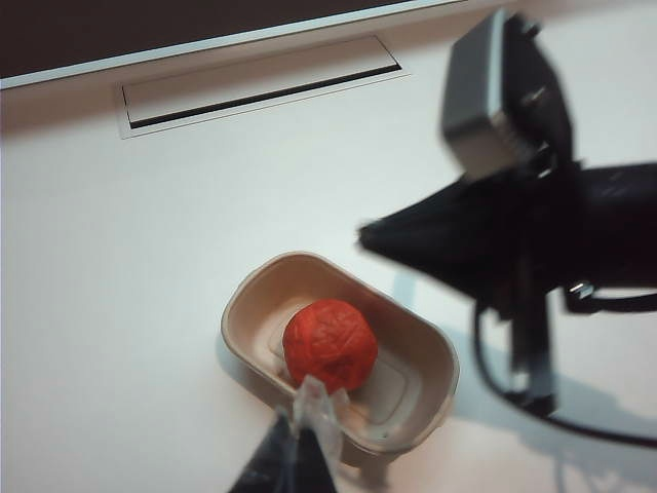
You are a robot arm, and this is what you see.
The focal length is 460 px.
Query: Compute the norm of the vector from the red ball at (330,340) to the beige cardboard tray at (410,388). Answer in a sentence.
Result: The real-world distance between the red ball at (330,340) and the beige cardboard tray at (410,388) is approximately 3.7 in.
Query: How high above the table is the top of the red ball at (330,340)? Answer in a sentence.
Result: The top of the red ball at (330,340) is 2.9 in above the table.
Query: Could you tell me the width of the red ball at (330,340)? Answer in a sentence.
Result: Measured across, the red ball at (330,340) comes to 2.8 in.
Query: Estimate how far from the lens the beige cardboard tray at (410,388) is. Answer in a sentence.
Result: The beige cardboard tray at (410,388) lies at roughly 15.3 in from the camera.
